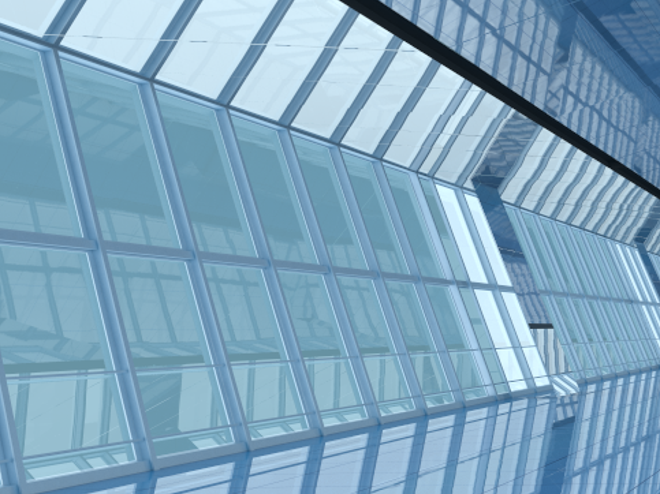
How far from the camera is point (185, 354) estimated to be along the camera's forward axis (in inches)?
1547

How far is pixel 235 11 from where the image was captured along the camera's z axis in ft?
31.4

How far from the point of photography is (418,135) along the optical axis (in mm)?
17182

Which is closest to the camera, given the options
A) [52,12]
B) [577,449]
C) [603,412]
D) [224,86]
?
[52,12]

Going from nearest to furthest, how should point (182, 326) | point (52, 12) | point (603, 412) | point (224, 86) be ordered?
point (52, 12), point (224, 86), point (603, 412), point (182, 326)

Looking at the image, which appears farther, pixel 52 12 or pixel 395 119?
pixel 395 119

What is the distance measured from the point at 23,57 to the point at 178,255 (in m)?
35.7

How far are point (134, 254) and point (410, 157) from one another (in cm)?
855

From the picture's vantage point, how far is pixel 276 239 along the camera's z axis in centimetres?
3899

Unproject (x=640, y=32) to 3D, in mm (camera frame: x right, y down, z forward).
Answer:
(3052, -2095, 11176)

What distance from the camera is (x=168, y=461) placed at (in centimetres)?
1233

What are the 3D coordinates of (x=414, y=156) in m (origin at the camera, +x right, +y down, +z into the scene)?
(1.49, -1.61, 20.44)

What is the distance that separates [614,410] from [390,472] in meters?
8.14

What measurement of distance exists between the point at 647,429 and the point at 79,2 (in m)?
7.96

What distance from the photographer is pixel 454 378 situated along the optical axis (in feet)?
69.6

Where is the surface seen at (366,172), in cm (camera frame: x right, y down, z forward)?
(132, -270, 4174)

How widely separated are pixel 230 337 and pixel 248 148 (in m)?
6.90

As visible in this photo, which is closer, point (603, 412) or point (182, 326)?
point (603, 412)

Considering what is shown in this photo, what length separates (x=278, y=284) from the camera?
16.0 m

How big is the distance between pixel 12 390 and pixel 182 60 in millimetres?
33484

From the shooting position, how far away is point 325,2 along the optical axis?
8.76m

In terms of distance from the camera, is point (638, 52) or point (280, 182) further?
point (280, 182)

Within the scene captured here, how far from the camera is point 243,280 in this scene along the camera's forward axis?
127 feet
